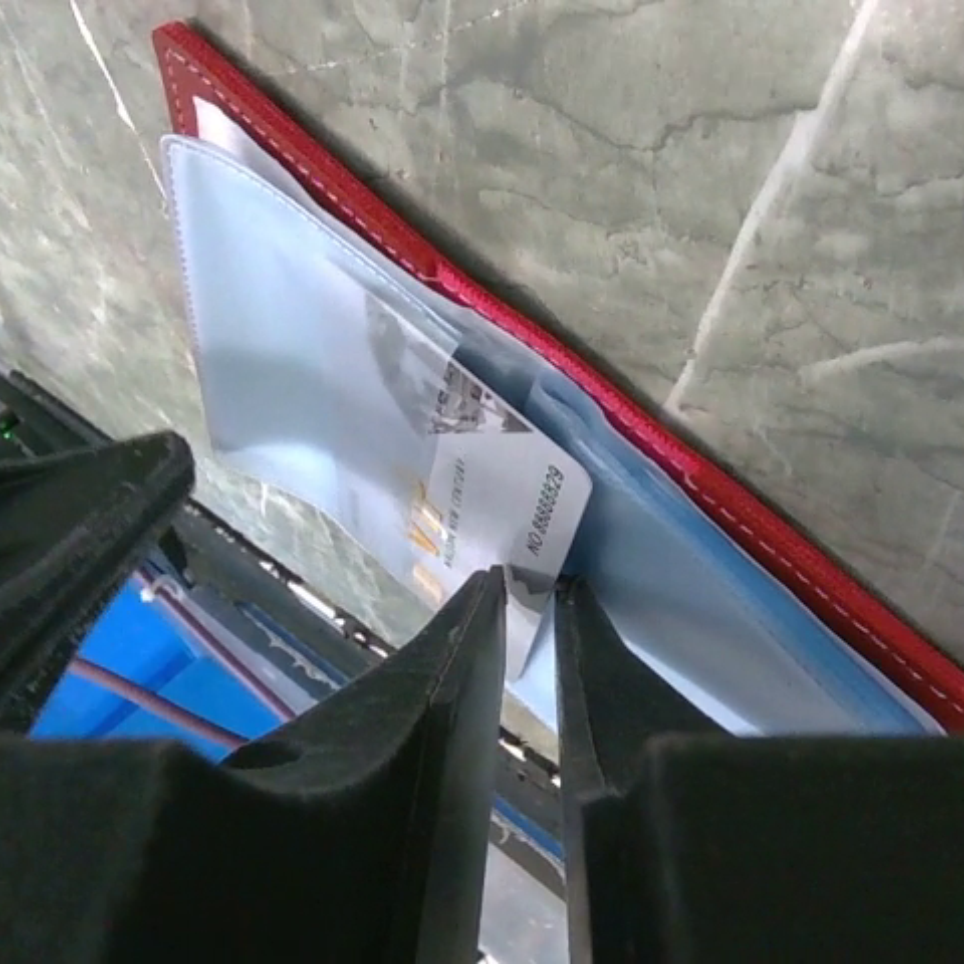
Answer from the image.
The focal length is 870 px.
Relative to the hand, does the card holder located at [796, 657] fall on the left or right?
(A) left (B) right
B
